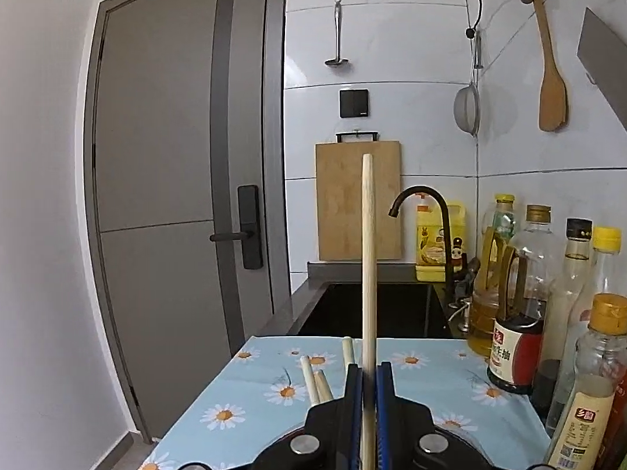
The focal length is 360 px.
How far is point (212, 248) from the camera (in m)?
1.178
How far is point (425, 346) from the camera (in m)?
0.630
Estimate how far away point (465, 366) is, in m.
0.550
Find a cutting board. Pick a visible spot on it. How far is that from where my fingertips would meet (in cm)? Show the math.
Where the fingertips would meet: at (368, 385), depth ≈ 12.9 cm
Cutting board: at (339, 162), depth ≈ 103.3 cm
Ahead = object depth - fingertip depth = 103.3 - 12.9 = 90.4 cm
Right of the fingertips ≈ -8.1 cm
Down from the fingertips ≈ -41.2 cm
Distance = √(ahead² + right² + down²) = √(90.4² + (-8.1)² + (-41.2)²) = 99.7 cm
